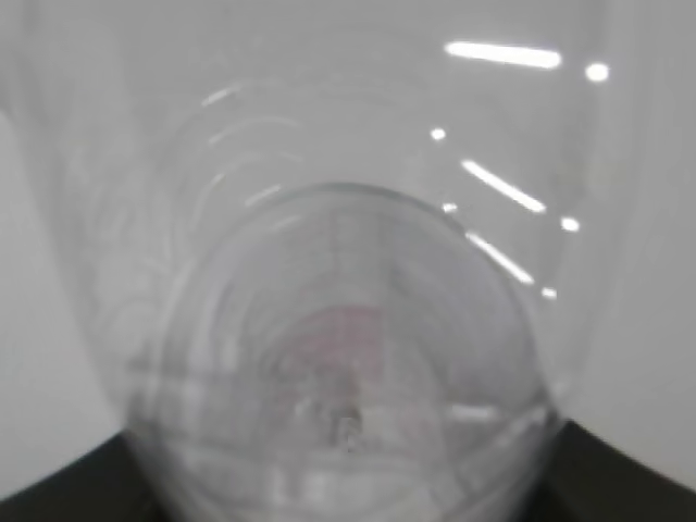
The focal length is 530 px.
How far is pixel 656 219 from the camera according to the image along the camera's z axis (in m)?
0.32

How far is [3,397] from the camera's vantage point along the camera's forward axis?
0.30m

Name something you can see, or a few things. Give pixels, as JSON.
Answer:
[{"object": "bottle", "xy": [348, 315]}]

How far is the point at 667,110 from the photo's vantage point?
328mm

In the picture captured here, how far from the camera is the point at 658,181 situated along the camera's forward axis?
1.061 feet

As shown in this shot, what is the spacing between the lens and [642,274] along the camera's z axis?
318 mm

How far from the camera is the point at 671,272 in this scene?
0.32 m
